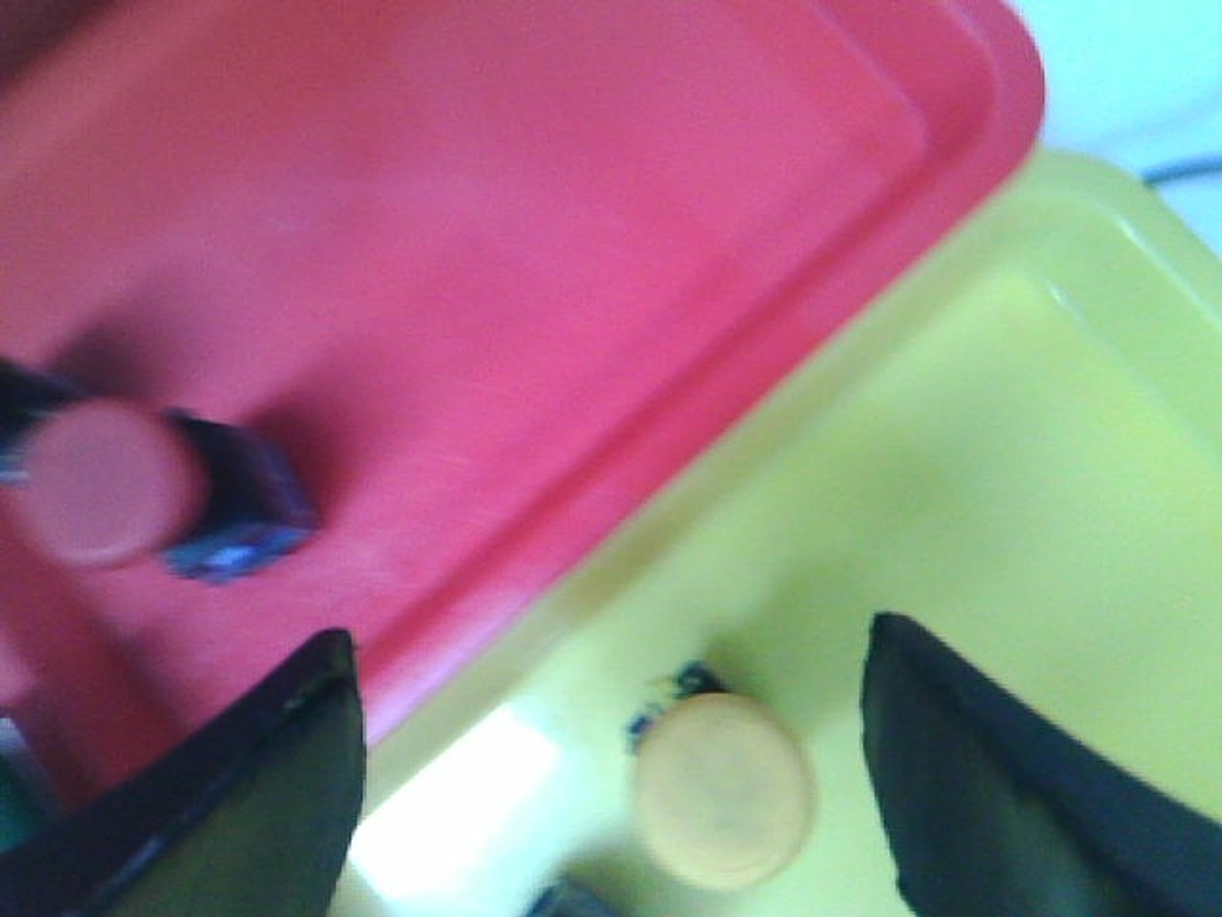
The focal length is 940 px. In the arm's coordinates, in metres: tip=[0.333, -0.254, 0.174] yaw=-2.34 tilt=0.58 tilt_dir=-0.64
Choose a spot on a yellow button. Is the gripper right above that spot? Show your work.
Yellow button: at (722, 772)
Spot straight below the gripper: (671, 666)
Error right in the picture ≈ 0.012 m
Error up in the picture ≈ -0.019 m
Picture right, in the arm's axes = (cos(yaw), sin(yaw)) = (cos(-2.34), sin(-2.34)) = (-0.696, -0.718)
Picture up, in the arm's axes = (-sin(yaw), cos(yaw)) = (0.718, -0.696)
Move = error right × picture right + error up × picture up = 0.012 × (-0.696, -0.718) + (-0.019) × (0.718, -0.696) = (-0.022, 0.005) m
Goal = tip + move = (0.333, -0.254) + (-0.022, 0.005) = (0.311, -0.249) m
Length of the move = √((-0.022)² + 0.005²) = 0.023 m
Lined up (within 0.02 m)? 0.023 ≥ 0.02, so no
